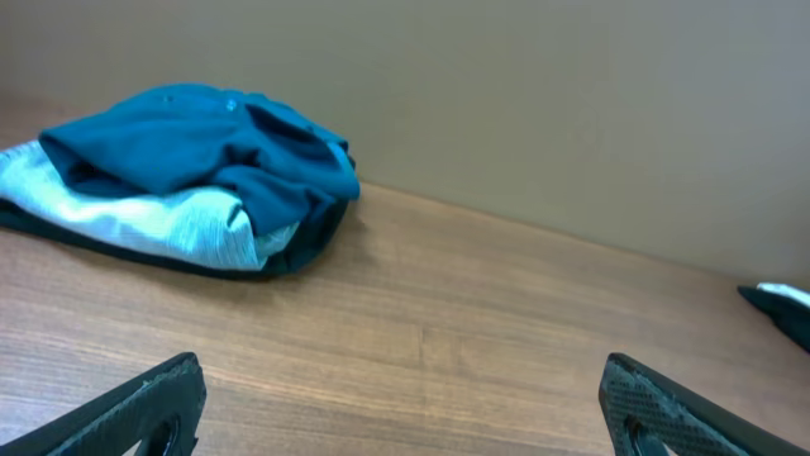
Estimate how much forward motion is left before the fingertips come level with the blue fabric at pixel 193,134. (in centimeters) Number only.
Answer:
28.1
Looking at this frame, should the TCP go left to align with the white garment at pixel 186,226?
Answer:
Yes
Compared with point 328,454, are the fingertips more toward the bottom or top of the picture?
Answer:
Top
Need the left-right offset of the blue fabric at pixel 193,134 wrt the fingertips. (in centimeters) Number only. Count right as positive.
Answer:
-18.3
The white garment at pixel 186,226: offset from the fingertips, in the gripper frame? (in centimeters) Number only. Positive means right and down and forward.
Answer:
-16.7, 6.4, 21.1
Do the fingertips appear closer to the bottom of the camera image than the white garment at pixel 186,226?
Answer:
Yes
